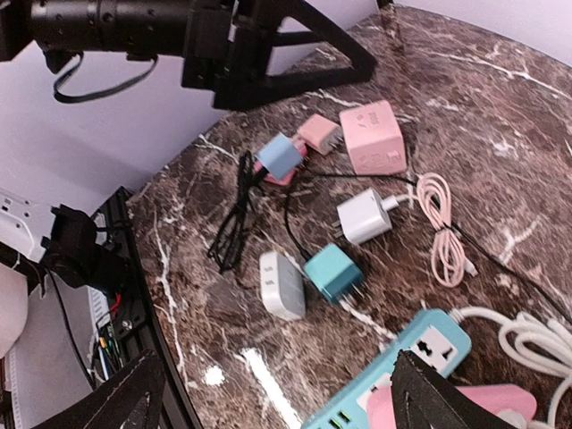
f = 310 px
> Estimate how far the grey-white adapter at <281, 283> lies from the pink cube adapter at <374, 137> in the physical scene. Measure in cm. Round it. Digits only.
17
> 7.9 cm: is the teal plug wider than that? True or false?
false
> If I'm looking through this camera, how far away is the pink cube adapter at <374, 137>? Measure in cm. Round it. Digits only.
29
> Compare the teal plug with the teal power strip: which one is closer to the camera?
teal power strip
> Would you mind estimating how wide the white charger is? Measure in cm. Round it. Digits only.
5
